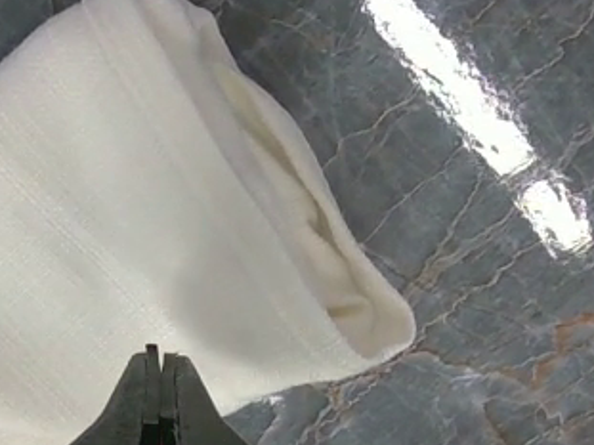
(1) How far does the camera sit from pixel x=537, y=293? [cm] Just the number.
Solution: 18.3
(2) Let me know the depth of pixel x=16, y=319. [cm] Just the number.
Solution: 15.4
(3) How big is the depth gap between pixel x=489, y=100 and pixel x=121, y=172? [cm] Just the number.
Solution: 2.3
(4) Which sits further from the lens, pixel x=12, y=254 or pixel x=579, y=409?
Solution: pixel x=579, y=409
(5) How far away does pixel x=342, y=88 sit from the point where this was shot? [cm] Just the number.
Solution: 16.4
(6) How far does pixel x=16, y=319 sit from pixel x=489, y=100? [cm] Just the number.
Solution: 11.1
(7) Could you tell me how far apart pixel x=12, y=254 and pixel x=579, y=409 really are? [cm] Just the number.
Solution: 14.2
